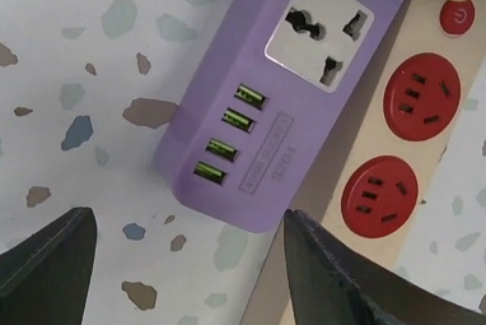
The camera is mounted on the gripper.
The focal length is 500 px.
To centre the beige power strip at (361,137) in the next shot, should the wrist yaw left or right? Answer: right
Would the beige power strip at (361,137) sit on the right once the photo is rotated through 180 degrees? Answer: no
